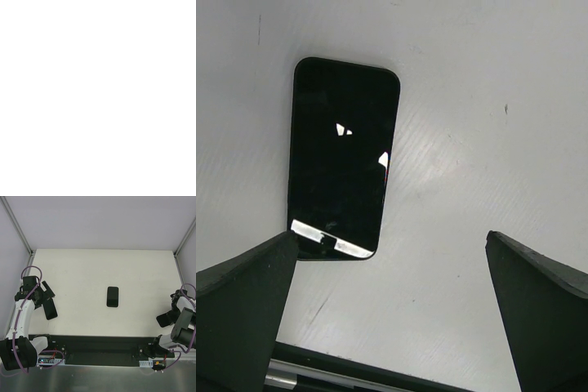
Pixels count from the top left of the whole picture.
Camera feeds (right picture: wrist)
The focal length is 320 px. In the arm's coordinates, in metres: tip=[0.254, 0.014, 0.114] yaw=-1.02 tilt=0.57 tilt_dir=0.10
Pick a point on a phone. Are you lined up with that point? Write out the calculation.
Phone: at (342, 192)
Where the gripper would land: (356, 178)
Offset right in the image ≈ -0.012 m
Offset up in the image ≈ -0.009 m
Image right, in the arm's axes = (cos(yaw), sin(yaw)) = (cos(-1.02), sin(-1.02)) = (0.523, -0.852)
Image up, in the arm's axes = (-sin(yaw), cos(yaw)) = (0.852, 0.523)
Move = offset right · image right + offset up · image up = -0.012 · (0.523, -0.852) + (-0.009) · (0.852, 0.523) = (-0.014, 0.006) m
New position = tip + move = (0.254, 0.014) + (-0.014, 0.006) = (0.240, 0.020) m
Length of the move = √((-0.014)² + 0.006²) = 0.015 m
Lined up (within 0.02 m)? 0.015 < 0.02, so yes
